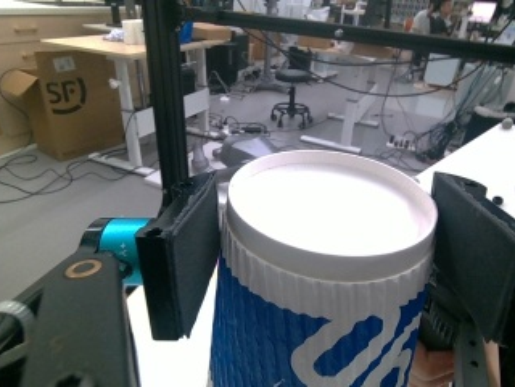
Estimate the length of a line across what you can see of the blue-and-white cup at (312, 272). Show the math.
Physical size ~ 5.4 cm
Opposite edges: (220, 263), (425, 283)
Size in pixels = sqrt((425 - 220)**2 + (283 - 263)**2) = 206 px
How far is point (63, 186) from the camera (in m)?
1.98
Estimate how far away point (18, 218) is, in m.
1.70
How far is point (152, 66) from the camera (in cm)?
115.3
